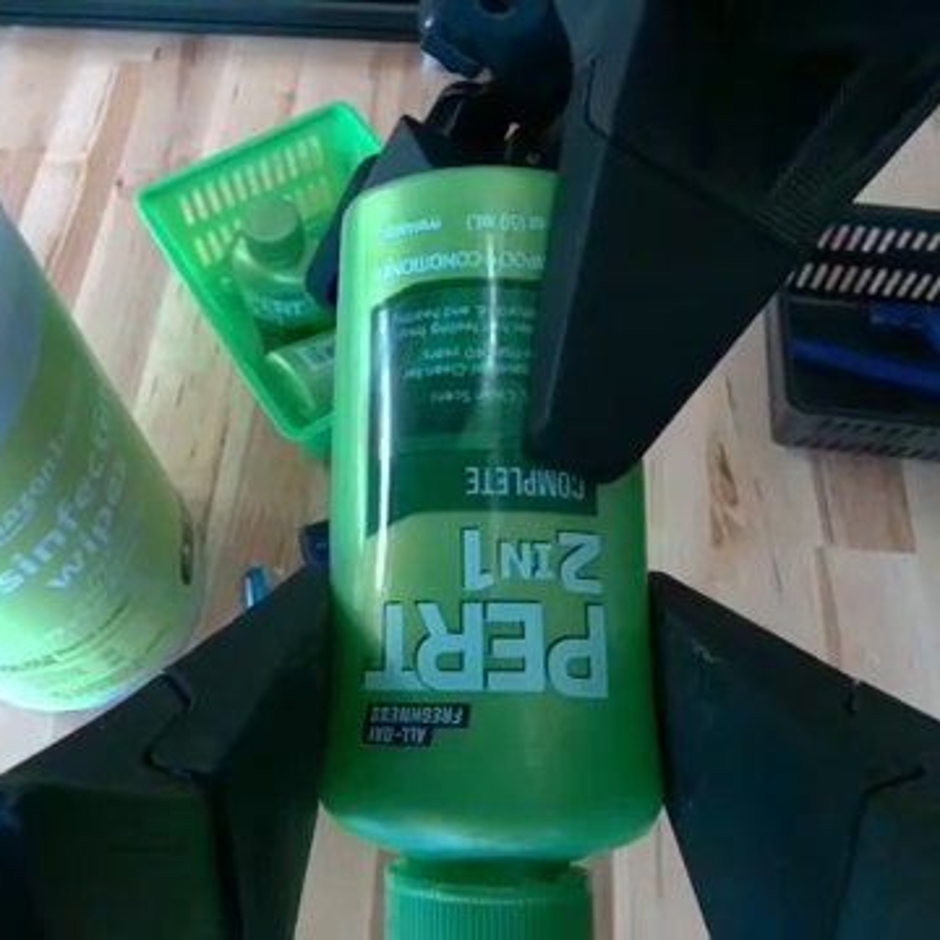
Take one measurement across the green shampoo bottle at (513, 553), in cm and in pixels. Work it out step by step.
Physical size ≈ 3.6 cm
Endpoints: (332, 553), (643, 553)
Size in the image = 643 - 332 = 311 px
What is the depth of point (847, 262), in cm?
39.8
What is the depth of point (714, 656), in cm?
7.9
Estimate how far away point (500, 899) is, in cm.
8.5
